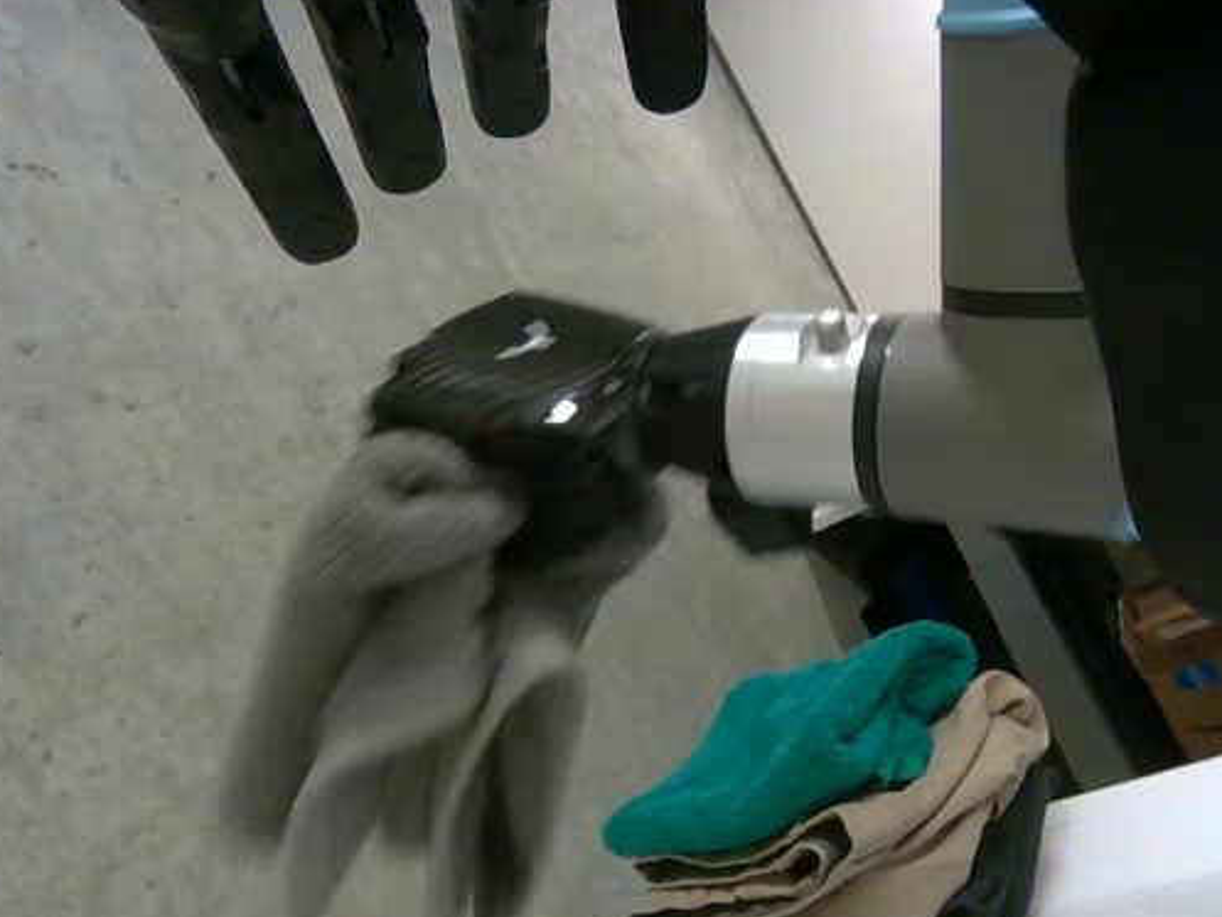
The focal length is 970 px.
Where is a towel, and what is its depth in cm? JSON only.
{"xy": [819, 733], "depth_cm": 51.7}
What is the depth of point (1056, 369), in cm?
24.9
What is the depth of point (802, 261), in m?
2.609
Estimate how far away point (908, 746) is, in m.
0.554
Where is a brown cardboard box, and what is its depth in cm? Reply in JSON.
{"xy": [1196, 665], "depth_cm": 168.9}
